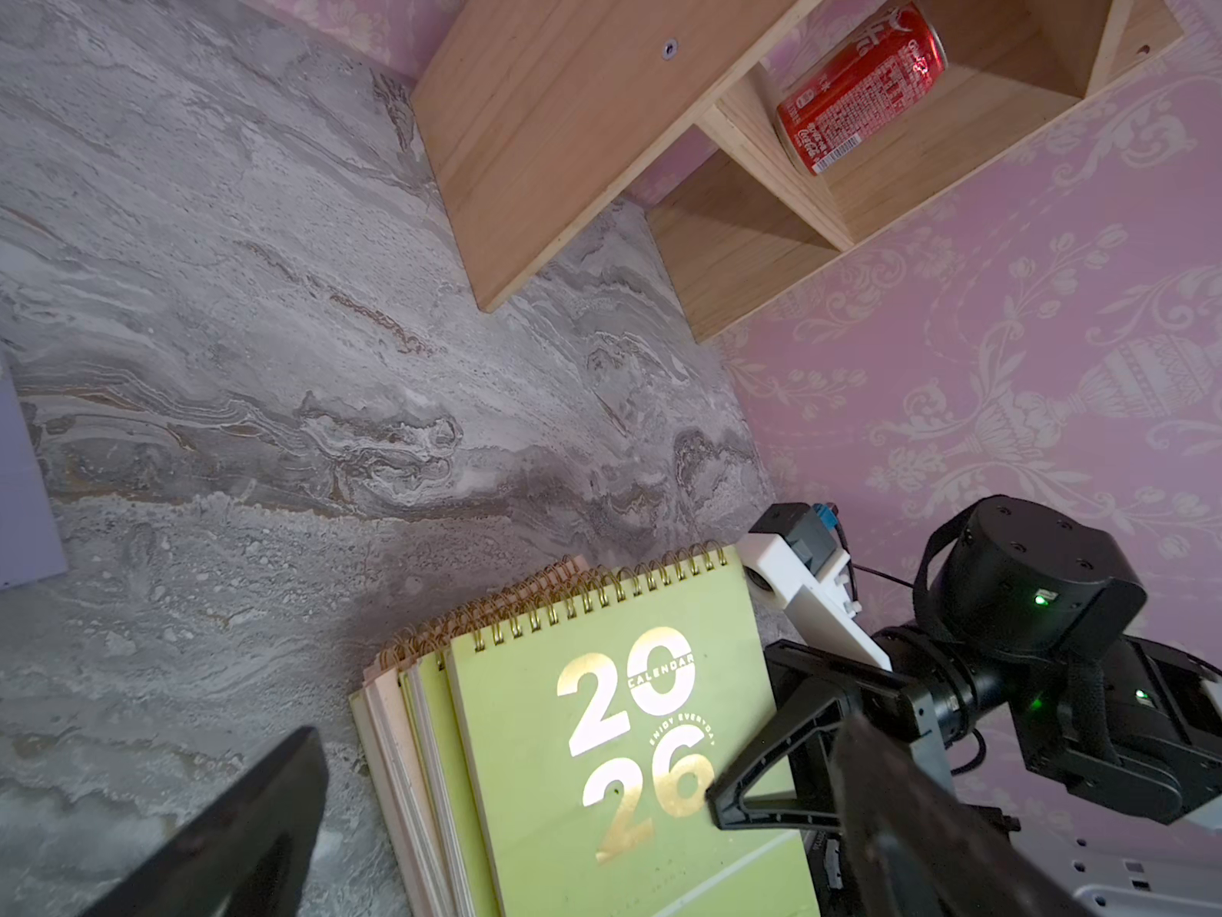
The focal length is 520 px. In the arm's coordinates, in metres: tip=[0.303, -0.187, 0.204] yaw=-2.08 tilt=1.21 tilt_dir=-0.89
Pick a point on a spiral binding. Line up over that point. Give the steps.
Spiral binding: at (612, 587)
Going straight down, the gripper lands at: (250, 785)
Offset right in the image ≈ 0.096 m
Offset up in the image ≈ 0.073 m
Image right, in the arm's axes = (cos(yaw), sin(yaw)) = (cos(-2.08), sin(-2.08)) = (-0.487, -0.873)
Image up, in the arm's axes = (-sin(yaw), cos(yaw)) = (0.873, -0.487)
Move = offset right · image right + offset up · image up = 0.096 · (-0.487, -0.873) + 0.073 · (0.873, -0.487) = (0.017, -0.119) m
Target = tip + move = (0.303, -0.187) + (0.017, -0.119) = (0.320, -0.306) m
Distance to move = √(0.017² + (-0.119)²) = 0.120 m
Lined up to begin with (within 0.02 m)? 0.120 ≥ 0.02, so no
